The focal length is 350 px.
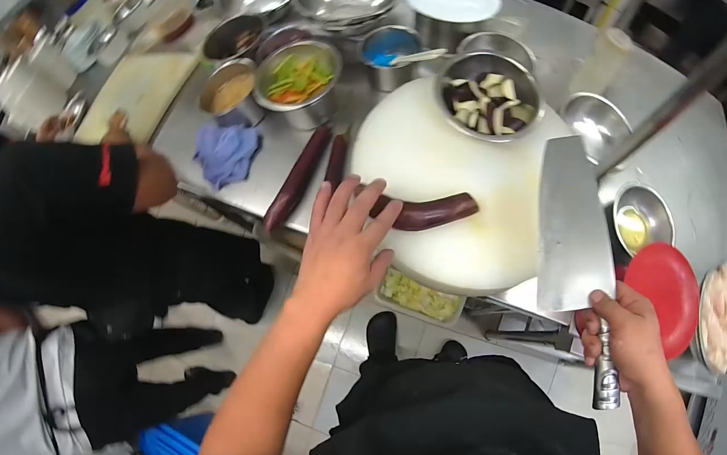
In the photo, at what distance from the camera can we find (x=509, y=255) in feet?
1.40

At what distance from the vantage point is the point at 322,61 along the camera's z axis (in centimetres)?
57.5

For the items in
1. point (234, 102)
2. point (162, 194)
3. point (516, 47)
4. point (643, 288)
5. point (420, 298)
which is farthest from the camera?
point (420, 298)

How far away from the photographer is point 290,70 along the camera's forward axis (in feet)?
1.93

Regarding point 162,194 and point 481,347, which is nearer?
point 162,194

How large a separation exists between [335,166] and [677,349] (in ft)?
2.06

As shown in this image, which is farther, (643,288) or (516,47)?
(516,47)

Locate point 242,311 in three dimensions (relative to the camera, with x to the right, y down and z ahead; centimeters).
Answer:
(-49.0, 32.4, 128.6)

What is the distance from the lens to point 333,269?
0.35 m

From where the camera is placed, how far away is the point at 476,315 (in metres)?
1.19

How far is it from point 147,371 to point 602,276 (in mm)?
1880

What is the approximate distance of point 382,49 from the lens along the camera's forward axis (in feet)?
2.04

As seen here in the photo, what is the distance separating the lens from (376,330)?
127.4 cm

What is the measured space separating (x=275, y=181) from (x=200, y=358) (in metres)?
1.14

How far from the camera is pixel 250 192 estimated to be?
2.054 feet

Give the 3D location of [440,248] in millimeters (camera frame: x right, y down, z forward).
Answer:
(101, 28, 446)

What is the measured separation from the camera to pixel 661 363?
0.685ft

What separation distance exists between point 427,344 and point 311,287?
1.01 meters

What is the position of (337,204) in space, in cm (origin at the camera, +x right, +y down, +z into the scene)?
(-3.0, -2.6, 38.6)

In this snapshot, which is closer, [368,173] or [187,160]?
[368,173]

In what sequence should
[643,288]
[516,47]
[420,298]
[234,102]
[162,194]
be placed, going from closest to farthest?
[643,288] → [162,194] → [516,47] → [234,102] → [420,298]

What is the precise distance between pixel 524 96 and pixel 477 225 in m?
0.24

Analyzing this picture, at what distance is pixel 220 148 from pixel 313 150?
181 millimetres
